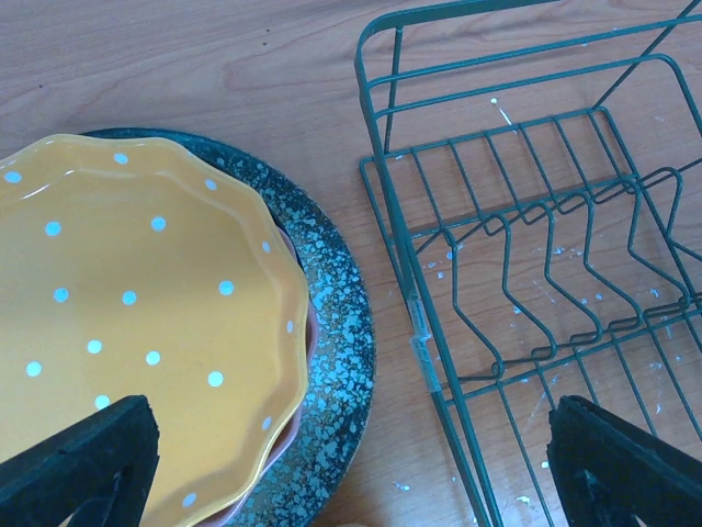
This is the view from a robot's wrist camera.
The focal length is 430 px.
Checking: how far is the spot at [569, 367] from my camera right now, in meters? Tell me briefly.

Maybe 0.294 m.

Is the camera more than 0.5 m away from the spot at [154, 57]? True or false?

False

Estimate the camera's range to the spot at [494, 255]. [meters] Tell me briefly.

About 0.304 m.

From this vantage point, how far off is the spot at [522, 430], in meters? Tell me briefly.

0.281 m or so.

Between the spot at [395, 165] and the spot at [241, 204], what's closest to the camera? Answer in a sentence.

The closer one is the spot at [241, 204].

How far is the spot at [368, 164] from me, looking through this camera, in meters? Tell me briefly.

Close to 0.306 m.

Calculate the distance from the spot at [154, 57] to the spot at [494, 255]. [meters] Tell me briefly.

Estimated: 0.279 m.

